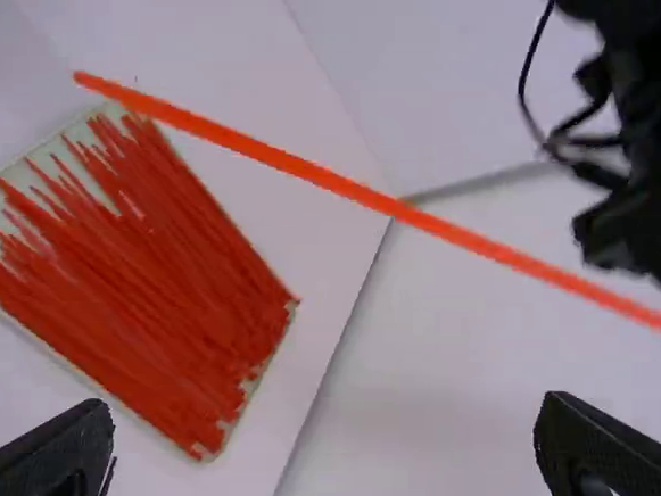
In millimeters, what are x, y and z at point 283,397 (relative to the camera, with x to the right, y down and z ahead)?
(-67, 215, 634)

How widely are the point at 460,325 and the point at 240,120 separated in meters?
0.45

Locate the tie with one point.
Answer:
[379,201]

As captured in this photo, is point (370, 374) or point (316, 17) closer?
point (370, 374)

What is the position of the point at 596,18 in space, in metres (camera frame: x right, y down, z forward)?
(0.120, -0.103, 0.203)

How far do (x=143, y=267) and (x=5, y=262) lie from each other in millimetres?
131

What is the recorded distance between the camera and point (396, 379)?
67.1cm

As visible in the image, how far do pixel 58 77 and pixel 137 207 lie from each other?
0.15m

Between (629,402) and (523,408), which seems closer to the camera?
(629,402)

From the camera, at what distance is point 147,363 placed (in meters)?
0.47

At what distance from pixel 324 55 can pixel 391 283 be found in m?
0.44

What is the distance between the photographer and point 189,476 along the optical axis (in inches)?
19.54

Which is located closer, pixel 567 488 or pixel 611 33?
pixel 567 488

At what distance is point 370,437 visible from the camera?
61.9cm

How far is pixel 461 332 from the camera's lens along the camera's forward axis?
67.4cm

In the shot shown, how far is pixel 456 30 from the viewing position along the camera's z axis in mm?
724

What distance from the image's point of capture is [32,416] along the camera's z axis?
1.261 ft

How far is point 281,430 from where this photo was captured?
24.49 inches
